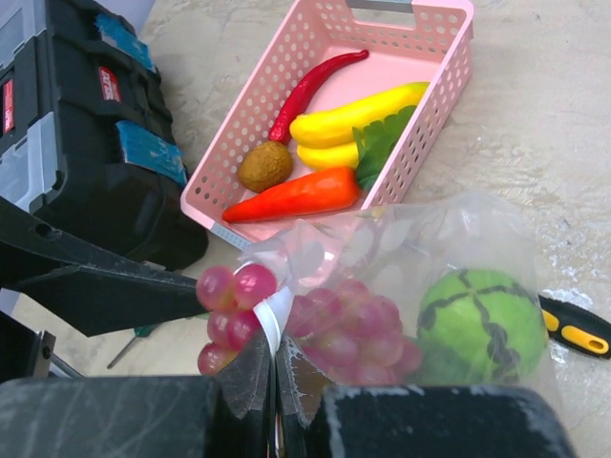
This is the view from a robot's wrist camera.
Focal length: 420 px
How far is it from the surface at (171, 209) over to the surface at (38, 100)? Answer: 18.5cm
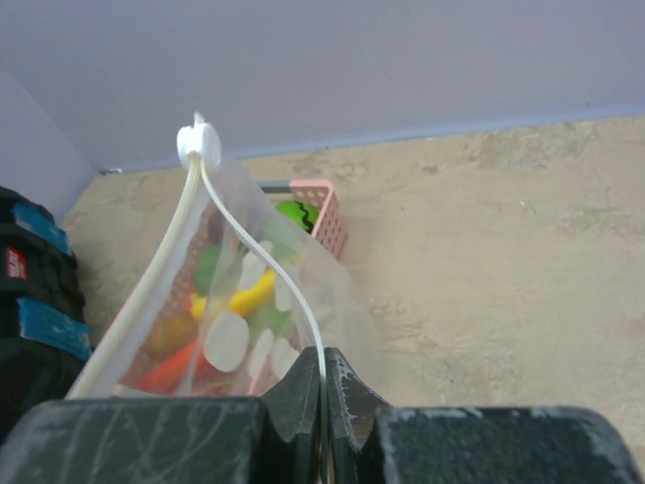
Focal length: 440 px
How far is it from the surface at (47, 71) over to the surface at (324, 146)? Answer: 50.0cm
